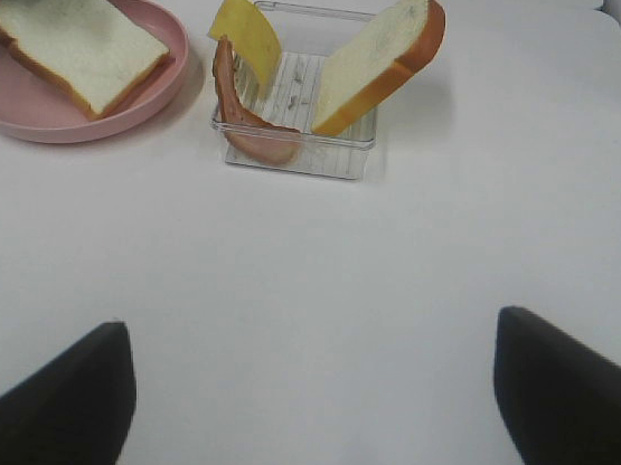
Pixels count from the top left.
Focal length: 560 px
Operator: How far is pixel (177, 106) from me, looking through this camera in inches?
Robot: 20.4 inches
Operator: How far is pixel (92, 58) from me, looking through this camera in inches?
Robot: 19.5 inches
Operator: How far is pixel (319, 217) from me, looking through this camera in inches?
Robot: 17.6 inches
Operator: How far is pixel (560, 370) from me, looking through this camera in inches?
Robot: 3.7 inches
